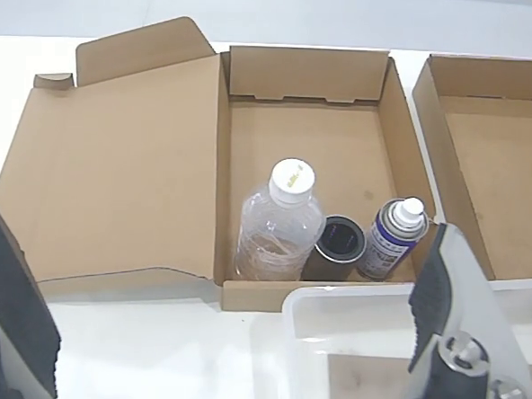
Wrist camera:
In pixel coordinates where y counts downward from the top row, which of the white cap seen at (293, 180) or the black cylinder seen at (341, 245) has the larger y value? The black cylinder
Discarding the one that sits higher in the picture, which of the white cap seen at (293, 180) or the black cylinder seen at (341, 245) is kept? The black cylinder
